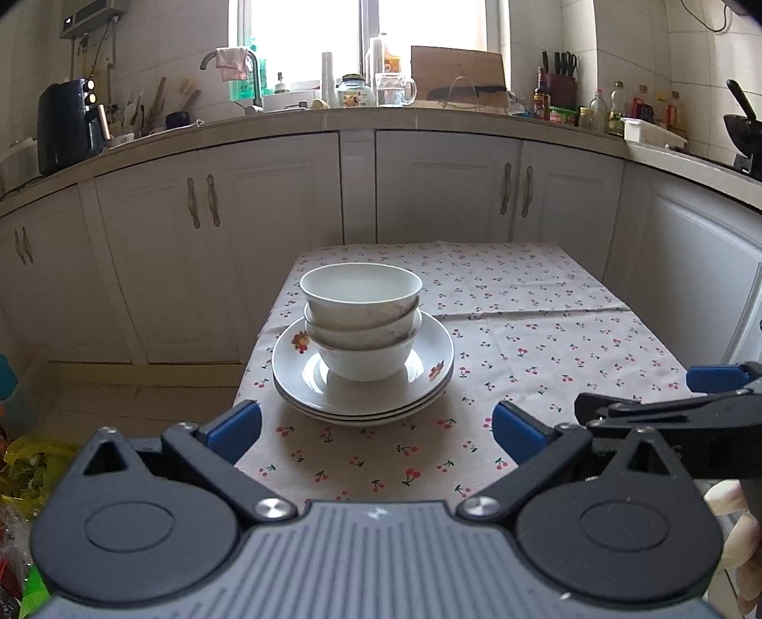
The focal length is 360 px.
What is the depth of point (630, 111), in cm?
88.2
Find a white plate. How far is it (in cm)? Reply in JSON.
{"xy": [305, 379], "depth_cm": 34.0}
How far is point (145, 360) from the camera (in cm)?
108.8
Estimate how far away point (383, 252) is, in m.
0.691
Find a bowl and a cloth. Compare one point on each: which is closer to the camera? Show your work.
Bowl: pixel (376, 306), depth ≈ 27.2 cm
Cloth: pixel (231, 59), depth ≈ 86.0 cm
Comparison: 27.2 < 86.0
Closer to the camera: bowl
